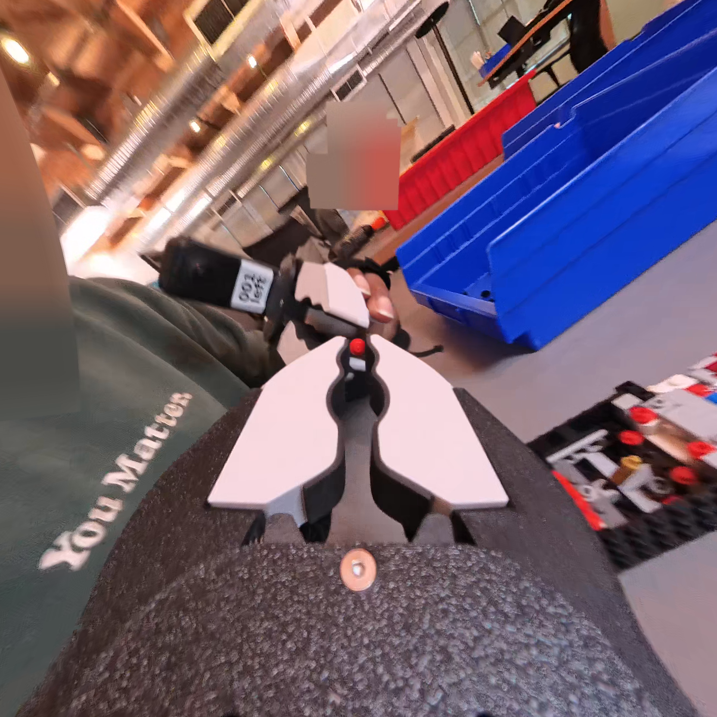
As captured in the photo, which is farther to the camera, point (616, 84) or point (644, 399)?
point (616, 84)

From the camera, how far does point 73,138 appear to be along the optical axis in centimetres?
312.6

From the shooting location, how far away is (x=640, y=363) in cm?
18.2

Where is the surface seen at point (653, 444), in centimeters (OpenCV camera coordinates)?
(13.3, 3.9, 13.6)

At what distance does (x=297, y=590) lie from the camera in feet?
0.154

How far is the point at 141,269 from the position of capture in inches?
195.07

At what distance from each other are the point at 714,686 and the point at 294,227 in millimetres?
1478

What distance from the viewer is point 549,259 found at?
0.209m

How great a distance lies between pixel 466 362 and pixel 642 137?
0.622 ft

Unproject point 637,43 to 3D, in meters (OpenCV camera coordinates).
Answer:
(0.511, -0.577, 0.552)

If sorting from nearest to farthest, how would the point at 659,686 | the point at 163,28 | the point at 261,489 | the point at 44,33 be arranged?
the point at 659,686 < the point at 261,489 < the point at 44,33 < the point at 163,28

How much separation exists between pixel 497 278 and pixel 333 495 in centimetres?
18.7

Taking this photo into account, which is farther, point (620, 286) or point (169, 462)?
point (620, 286)

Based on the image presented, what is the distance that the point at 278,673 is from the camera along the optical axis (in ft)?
0.130

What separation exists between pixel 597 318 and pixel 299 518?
26.3 cm

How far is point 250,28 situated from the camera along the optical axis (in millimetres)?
2656

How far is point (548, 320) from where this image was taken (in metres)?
0.231

